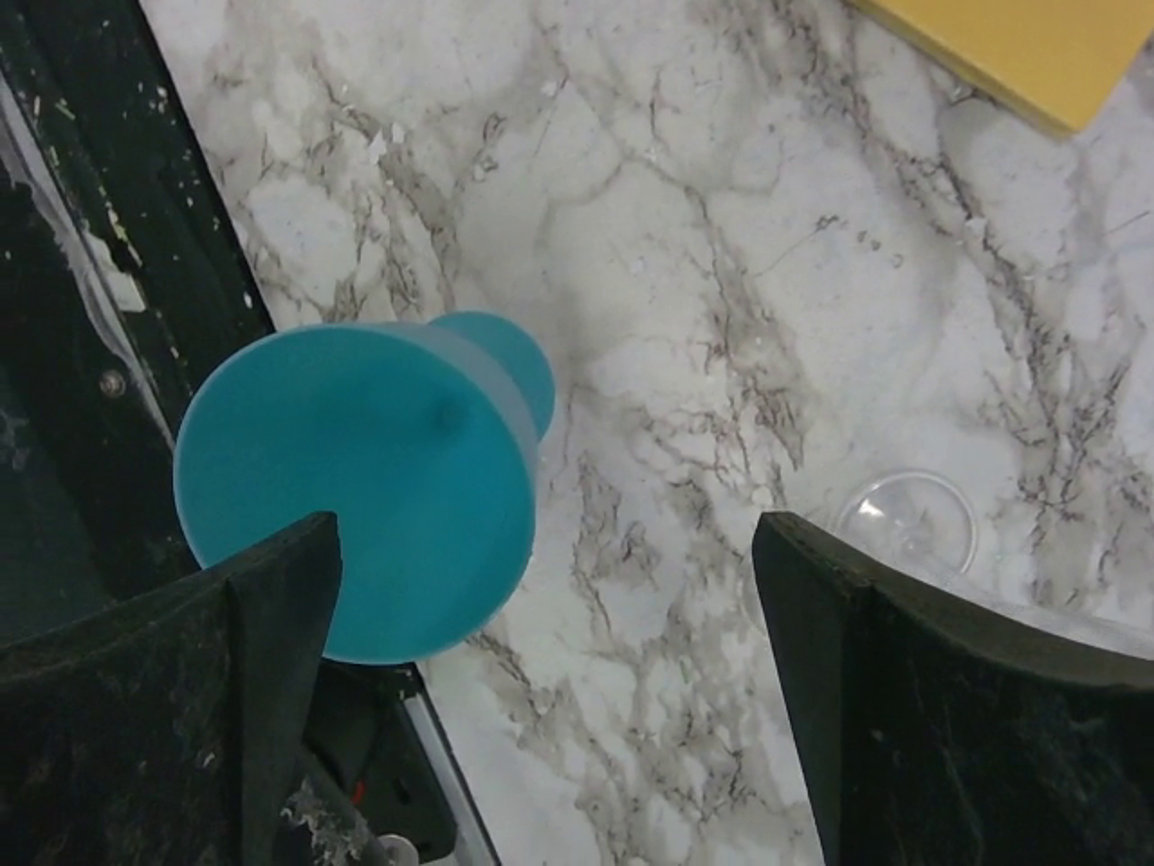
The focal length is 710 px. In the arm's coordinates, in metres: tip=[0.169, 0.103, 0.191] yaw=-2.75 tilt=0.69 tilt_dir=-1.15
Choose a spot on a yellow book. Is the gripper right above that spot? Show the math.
Yellow book: at (1052, 58)
Where the gripper would land: (565, 403)
Gap right in the picture ≈ 0.195 m
Gap up in the picture ≈ 0.142 m
Picture right, in the arm's axes = (cos(yaw), sin(yaw)) = (cos(-2.75), sin(-2.75)) = (-0.924, -0.382)
Picture up, in the arm's axes = (-sin(yaw), cos(yaw)) = (0.382, -0.924)
Move = gap right × picture right + gap up × picture up = 0.195 × (-0.924, -0.382) + 0.142 × (0.382, -0.924) = (-0.126, -0.206) m
Goal = tip + move = (0.169, 0.103) + (-0.126, -0.206) = (0.043, -0.103) m
Distance to move = √((-0.126)² + (-0.206)²) = 0.241 m
Lined up (within 0.02 m)? 0.241 ≥ 0.02, so no
